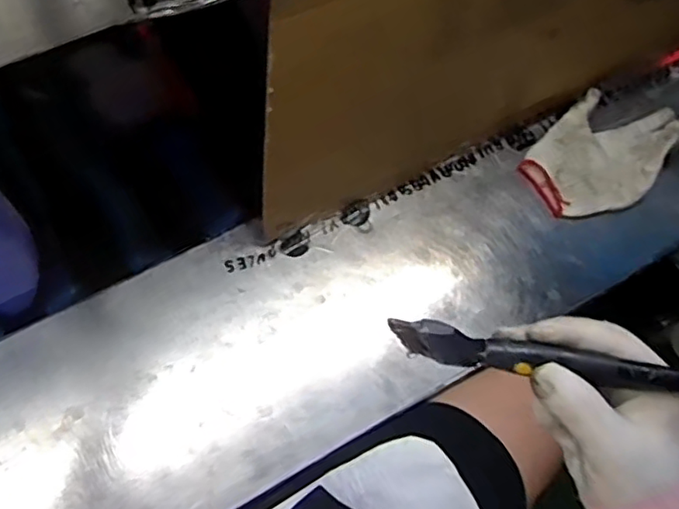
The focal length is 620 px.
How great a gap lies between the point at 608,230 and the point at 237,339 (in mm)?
410

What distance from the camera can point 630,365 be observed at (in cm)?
33.3

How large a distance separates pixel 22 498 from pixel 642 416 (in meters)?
0.471

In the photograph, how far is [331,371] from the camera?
0.595 m

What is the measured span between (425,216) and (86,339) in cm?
36.8

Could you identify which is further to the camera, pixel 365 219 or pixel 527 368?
pixel 365 219

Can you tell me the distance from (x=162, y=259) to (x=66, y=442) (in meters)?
0.193

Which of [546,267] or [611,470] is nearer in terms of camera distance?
[611,470]

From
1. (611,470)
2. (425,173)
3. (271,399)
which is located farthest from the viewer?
(425,173)

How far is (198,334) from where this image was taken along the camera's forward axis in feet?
1.925

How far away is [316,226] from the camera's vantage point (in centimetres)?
64.4

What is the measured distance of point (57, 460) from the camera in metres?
0.526

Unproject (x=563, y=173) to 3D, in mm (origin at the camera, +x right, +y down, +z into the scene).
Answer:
(240, -88, 712)

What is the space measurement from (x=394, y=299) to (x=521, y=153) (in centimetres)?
22.9

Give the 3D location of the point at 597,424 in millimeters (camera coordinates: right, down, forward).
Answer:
(125, 83, 326)

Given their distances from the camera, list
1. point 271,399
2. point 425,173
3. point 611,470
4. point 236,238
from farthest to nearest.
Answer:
point 425,173, point 236,238, point 271,399, point 611,470

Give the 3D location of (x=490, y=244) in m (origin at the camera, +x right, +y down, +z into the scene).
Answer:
(0.154, -0.011, 0.676)

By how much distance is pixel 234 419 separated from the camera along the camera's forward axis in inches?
22.12

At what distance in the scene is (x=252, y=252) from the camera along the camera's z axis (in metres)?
0.626

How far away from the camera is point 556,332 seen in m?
0.338

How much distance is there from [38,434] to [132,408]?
84 mm

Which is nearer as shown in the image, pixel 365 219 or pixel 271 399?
pixel 271 399

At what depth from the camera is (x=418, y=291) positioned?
63.6 cm
